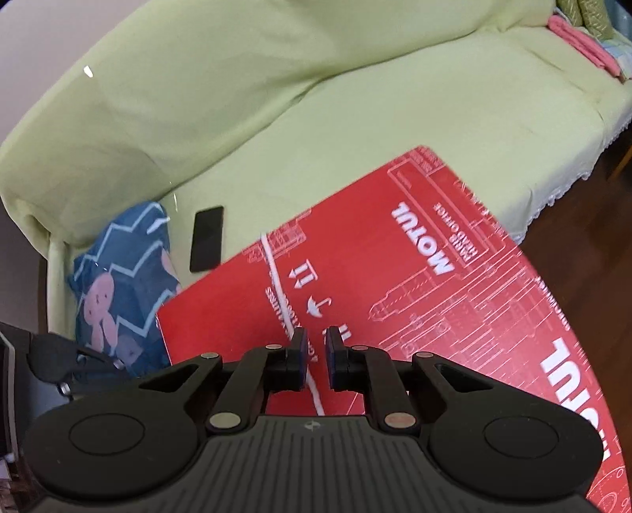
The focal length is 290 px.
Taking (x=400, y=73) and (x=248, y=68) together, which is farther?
(x=400, y=73)

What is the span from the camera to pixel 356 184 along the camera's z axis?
1.068 feet

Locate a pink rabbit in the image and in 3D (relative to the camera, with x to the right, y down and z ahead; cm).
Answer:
(99,298), at (-53.3, 7.4, 58.6)

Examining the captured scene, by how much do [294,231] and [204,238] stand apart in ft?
1.400

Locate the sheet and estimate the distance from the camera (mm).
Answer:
(454,316), 252 mm

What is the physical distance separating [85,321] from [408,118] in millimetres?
976

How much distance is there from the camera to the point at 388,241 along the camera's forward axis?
11.56 inches

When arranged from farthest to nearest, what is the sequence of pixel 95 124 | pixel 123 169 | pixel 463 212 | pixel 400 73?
pixel 400 73
pixel 123 169
pixel 95 124
pixel 463 212

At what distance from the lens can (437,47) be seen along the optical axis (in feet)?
2.396

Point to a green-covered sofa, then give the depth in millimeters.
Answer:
(277, 99), 734 millimeters

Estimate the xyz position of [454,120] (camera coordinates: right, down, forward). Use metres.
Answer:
(0.353, -0.374, 0.616)

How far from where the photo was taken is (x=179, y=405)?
0.182ft

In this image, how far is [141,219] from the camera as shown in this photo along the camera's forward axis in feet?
2.207

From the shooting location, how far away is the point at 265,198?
0.669 meters

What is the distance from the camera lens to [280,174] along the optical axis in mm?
684

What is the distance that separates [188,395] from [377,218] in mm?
276

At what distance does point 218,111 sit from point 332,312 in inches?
25.81

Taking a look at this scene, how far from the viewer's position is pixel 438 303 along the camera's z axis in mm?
260

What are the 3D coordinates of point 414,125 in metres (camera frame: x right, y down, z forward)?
(0.249, -0.354, 0.639)

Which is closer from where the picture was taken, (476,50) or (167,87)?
(167,87)

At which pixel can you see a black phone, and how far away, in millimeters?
(205, 239), 672 millimeters
